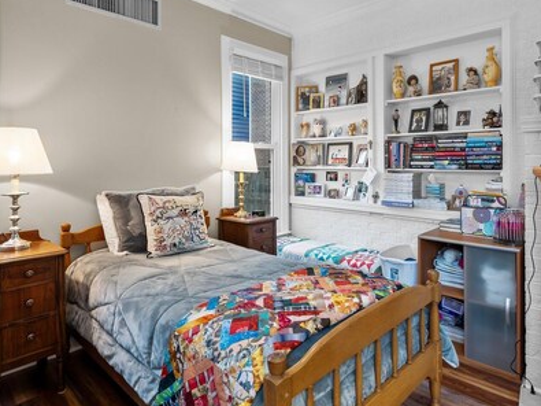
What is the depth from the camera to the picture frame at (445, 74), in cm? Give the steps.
Opposite edges: (444, 60), (444, 93)
Actual size across the line of sight: about 28.0 cm
Size in the image = 93 - 60 = 33 px
Focal length: about 390 px
Distance from the camera = focal length * actual size / size in the image = 390 * 28.0 / 33 = 330.9 cm
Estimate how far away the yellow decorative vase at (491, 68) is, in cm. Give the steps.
Opposite edges: (491, 45), (491, 87)
Actual size across the line of sight: about 31.5 cm
Size in the image = 87 - 45 = 42 px
Distance from the camera = focal length * actual size / size in the image = 390 * 31.5 / 42 = 292.5 cm
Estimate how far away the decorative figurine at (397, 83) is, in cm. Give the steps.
Opposite edges: (399, 64), (397, 99)
Actual size across the line of sight: about 31.4 cm
Size in the image = sqrt((399 - 397)^2 + (99 - 64)^2) = 35 px
Distance from the camera = focal length * actual size / size in the image = 390 * 31.4 / 35 = 349.9 cm
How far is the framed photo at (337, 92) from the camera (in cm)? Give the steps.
Opposite edges: (336, 74), (336, 106)
Actual size across the line of sight: about 34.0 cm
Size in the image = 106 - 74 = 32 px
Distance from the camera = focal length * actual size / size in the image = 390 * 34.0 / 32 = 414.4 cm
